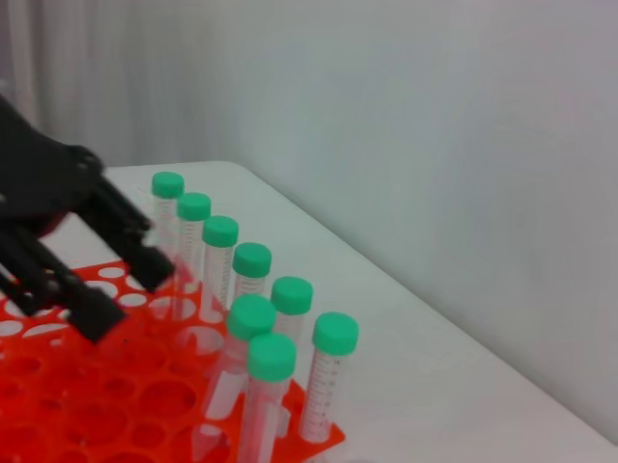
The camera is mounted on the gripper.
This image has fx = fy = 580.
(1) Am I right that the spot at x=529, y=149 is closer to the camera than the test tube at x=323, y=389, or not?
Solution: no
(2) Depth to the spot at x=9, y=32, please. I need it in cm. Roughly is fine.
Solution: about 118 centimeters
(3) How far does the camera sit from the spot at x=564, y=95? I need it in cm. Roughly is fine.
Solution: about 39 centimeters
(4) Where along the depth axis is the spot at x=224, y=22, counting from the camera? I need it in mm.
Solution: about 716 millimeters
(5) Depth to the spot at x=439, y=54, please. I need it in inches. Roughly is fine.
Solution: about 18 inches
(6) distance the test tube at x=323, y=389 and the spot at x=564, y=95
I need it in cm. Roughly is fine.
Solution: about 25 centimeters
